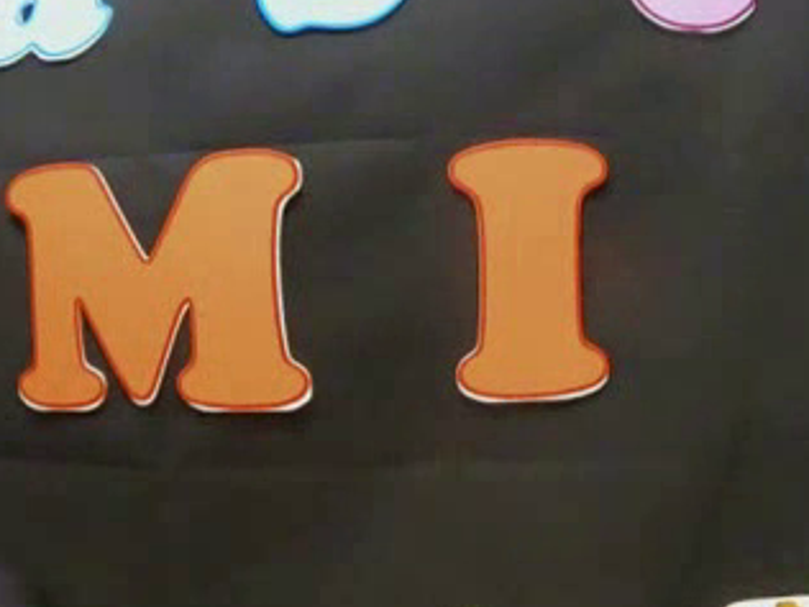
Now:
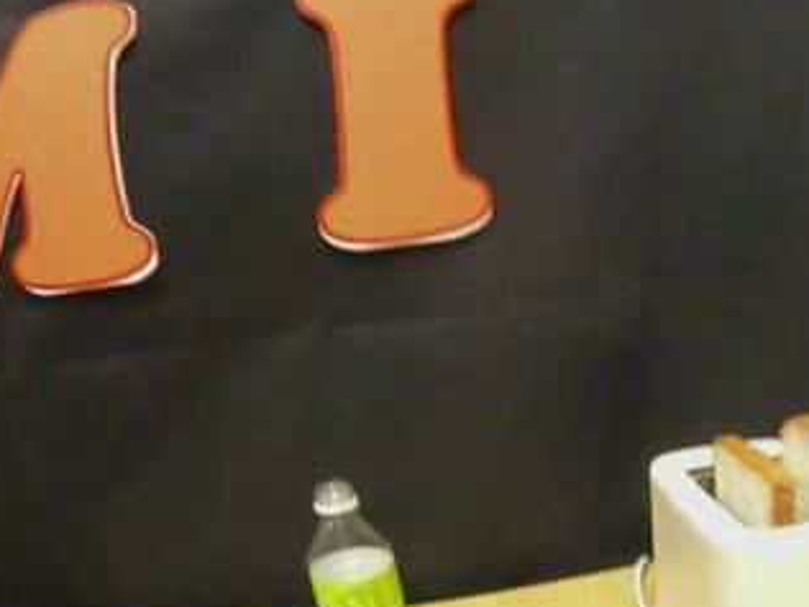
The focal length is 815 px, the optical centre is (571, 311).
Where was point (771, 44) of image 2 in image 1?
out of view
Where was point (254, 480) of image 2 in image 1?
[379, 583]
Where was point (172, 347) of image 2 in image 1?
[316, 466]
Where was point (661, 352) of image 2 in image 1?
[741, 504]
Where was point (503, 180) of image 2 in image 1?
[619, 349]
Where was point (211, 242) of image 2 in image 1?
[358, 382]
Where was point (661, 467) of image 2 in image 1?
out of view
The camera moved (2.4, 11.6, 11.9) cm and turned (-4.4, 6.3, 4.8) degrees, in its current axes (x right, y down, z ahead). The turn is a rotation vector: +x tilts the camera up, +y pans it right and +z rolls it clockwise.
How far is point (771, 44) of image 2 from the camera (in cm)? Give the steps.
In image 1: out of view, so can't triangulate
Depth: about 81.5 cm
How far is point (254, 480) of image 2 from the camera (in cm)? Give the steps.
In image 1: (379, 583)
Lens distortion: too large to triangulate
Depth: about 74.0 cm
